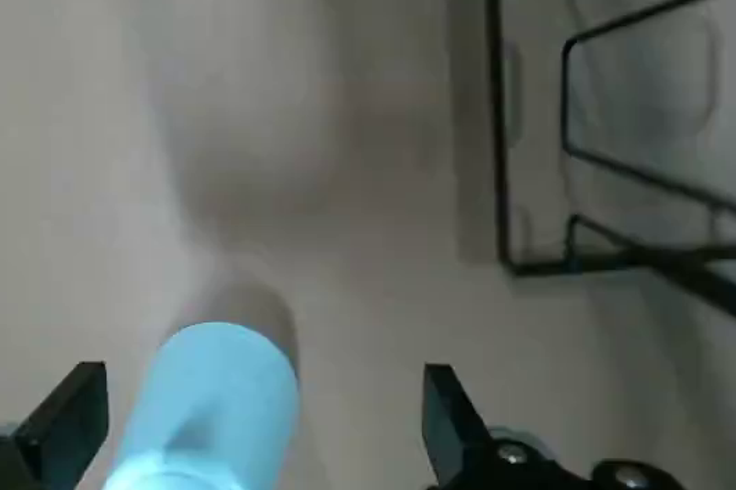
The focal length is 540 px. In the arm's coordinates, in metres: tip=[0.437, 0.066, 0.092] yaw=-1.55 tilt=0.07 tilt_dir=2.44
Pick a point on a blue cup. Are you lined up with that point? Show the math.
Blue cup: pixel (215, 415)
Going straight down, the gripper lands at: (291, 273)
Offset right in the image ≈ -0.025 m
Offset up in the image ≈ -0.037 m
Image right, in the arm's axes = (cos(yaw), sin(yaw)) = (cos(-1.55), sin(-1.55)) = (0.021, -1.000)
Image up, in the arm's axes = (-sin(yaw), cos(yaw)) = (1.000, 0.021)
Move = offset right × image right + offset up × image up = -0.025 × (0.021, -1.000) + (-0.037) × (1.000, 0.021) = (-0.038, 0.024) m
Goal = tip + move = (0.437, 0.066) + (-0.038, 0.024) = (0.399, 0.090) m
Distance to move = √((-0.038)² + 0.024²) = 0.045 m
Lined up (within 0.02 m)? 0.045 ≥ 0.02, so no
